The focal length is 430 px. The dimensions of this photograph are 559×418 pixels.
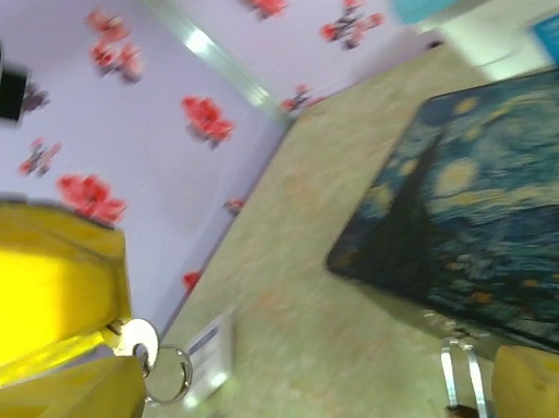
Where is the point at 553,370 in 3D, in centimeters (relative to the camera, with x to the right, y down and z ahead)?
(5.0, 3.0, 7.4)

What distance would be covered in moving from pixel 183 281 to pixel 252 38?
0.487 meters

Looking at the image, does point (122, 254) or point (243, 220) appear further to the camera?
point (243, 220)

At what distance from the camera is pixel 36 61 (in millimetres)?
739

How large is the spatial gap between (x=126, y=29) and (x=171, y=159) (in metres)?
0.257

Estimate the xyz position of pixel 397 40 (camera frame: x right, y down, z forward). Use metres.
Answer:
(0.185, -0.265, 0.652)

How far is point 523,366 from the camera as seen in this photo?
3.06 inches

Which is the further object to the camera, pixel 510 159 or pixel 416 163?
pixel 416 163

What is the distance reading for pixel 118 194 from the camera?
787mm

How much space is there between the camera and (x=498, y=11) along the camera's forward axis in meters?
0.250

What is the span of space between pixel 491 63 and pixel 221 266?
540 millimetres

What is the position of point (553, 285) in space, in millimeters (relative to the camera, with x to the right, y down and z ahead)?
(122, 34, 181)

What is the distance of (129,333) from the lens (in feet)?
0.372

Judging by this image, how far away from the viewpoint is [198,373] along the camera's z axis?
1.691 ft

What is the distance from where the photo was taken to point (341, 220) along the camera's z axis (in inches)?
20.50

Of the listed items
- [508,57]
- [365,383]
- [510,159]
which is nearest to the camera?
[510,159]

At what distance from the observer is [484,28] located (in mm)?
266

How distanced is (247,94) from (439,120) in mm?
657

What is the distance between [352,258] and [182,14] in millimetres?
726

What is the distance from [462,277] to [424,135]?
5.79 inches

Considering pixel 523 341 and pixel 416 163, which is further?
pixel 416 163

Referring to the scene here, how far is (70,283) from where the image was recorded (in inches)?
4.22

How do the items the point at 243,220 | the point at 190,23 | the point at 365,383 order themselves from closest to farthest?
the point at 365,383 → the point at 243,220 → the point at 190,23
